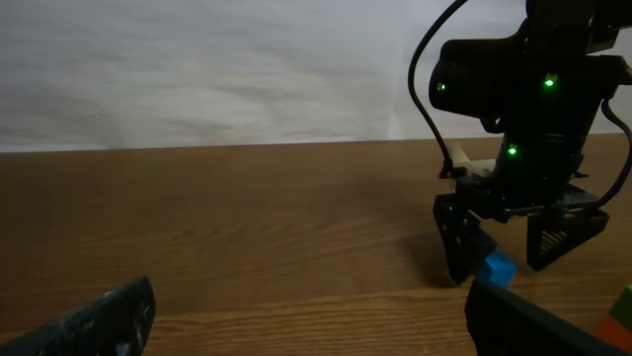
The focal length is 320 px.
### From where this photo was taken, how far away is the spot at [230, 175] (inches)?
20.7 inches.

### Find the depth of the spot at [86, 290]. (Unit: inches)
12.4 inches.

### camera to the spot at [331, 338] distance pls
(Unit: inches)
10.8 inches.

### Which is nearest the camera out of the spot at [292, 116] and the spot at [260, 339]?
The spot at [260, 339].

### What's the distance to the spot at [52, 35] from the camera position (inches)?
19.3 inches.

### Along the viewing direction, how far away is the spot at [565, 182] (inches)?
10.2 inches.

